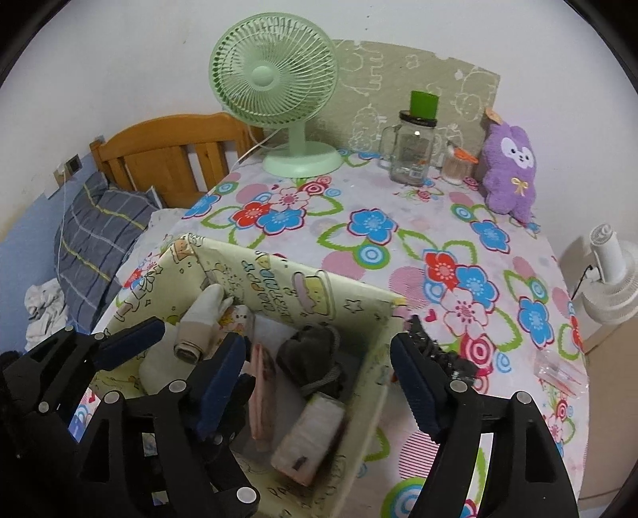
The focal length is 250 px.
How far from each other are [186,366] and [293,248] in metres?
0.207

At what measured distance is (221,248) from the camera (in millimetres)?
187

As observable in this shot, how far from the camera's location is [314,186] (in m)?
0.431

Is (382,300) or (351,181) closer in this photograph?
(382,300)

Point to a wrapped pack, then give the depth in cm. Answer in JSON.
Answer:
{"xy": [309, 442], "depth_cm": 11.1}

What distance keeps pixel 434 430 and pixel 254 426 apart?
12.8 cm

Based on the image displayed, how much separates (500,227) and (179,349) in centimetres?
50.8

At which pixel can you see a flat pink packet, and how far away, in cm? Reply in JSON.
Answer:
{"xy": [261, 393], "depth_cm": 16.0}

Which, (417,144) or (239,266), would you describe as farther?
(417,144)

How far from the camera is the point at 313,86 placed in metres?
0.293

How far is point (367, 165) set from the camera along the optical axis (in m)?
0.495

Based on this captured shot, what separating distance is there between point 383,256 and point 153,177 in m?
0.916

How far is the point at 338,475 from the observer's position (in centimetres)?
8.9

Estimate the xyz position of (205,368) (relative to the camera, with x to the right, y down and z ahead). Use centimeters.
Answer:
(-4.4, 3.8, 8.5)

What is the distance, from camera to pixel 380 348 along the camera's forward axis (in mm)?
141

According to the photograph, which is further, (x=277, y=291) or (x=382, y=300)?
(x=277, y=291)

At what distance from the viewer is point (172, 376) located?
155mm

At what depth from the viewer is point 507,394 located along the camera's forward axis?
7.12 inches

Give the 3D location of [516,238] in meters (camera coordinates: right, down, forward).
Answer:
(0.372, -0.064, 0.342)
